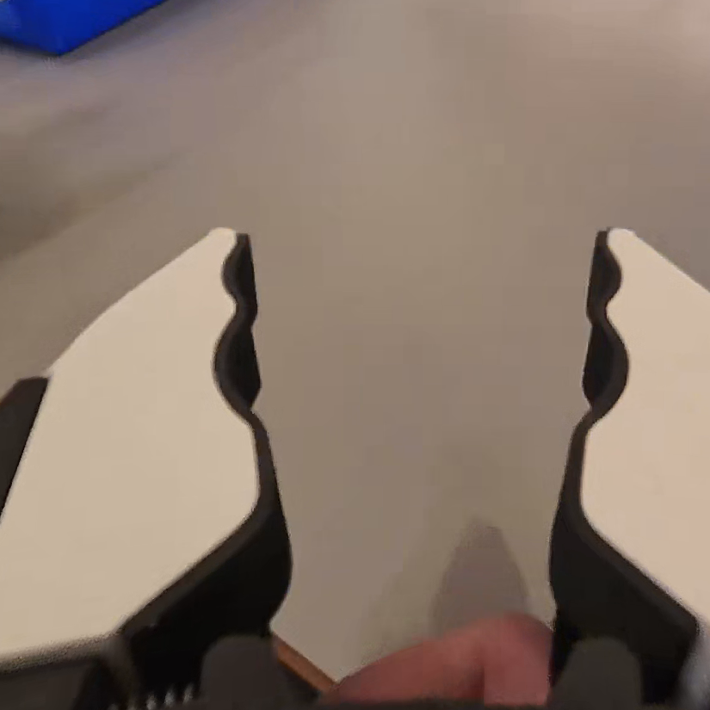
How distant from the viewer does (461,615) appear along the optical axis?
0.568 ft

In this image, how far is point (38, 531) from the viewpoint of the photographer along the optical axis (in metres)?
0.076

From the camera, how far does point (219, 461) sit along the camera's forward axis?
8.1 cm

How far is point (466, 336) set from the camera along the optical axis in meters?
0.229

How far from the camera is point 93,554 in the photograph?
0.240 ft

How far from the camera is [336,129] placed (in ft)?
1.073
